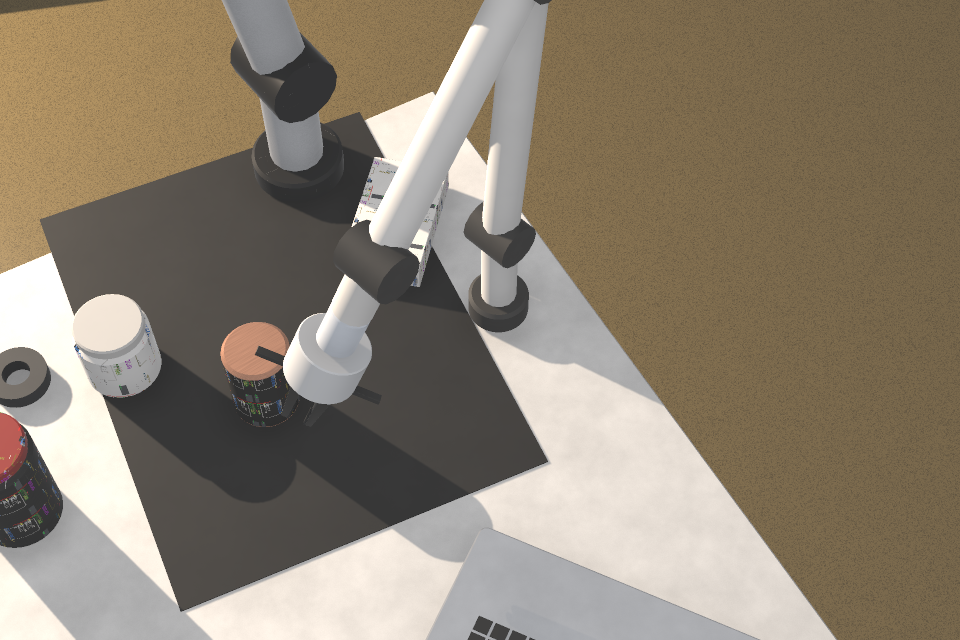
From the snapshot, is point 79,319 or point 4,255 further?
point 4,255

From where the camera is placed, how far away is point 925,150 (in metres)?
2.782

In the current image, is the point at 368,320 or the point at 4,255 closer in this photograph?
the point at 368,320

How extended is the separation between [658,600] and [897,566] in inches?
37.17

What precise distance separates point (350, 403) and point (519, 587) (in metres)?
0.295

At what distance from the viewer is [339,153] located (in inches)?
70.94

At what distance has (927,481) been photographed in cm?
239.3

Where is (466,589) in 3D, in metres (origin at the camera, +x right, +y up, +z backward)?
(-0.014, -0.280, -1.510)

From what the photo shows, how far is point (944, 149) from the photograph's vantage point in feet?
9.132

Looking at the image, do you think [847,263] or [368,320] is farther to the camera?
[847,263]

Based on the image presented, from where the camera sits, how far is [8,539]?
1.525 metres

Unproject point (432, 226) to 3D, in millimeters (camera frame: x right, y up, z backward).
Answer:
(-57, 112, -1745)

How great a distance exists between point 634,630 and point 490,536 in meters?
0.181

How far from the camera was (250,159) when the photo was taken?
1.841 meters

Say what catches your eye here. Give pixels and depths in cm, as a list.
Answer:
- can [255, 374]: 153.7 cm

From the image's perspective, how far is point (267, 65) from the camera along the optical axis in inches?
63.83

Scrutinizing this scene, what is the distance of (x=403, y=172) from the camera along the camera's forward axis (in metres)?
1.300

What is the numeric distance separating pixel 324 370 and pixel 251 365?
0.187 meters
